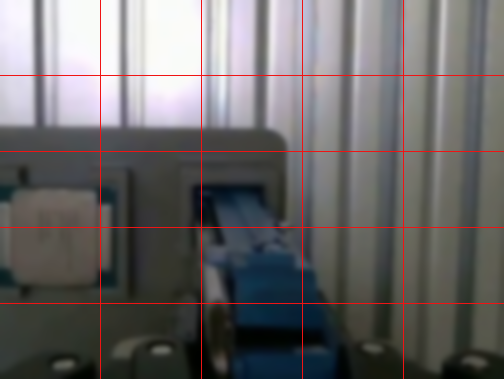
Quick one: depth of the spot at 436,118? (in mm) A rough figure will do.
About 278 mm from the camera.
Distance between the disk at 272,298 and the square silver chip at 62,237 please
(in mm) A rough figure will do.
The distance is about 143 mm.
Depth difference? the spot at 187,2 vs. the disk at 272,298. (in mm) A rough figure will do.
Approximately 123 mm.
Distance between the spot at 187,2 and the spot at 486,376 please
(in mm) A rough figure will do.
Approximately 202 mm.
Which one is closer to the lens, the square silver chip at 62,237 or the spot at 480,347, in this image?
The square silver chip at 62,237 is the nearer one.
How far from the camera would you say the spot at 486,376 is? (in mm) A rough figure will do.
It's 107 mm away.
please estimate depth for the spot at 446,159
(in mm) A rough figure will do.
280 mm from the camera.
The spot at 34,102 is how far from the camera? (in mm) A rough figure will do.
Its depth is about 253 mm.
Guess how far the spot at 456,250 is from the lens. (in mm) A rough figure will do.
It's about 288 mm away.
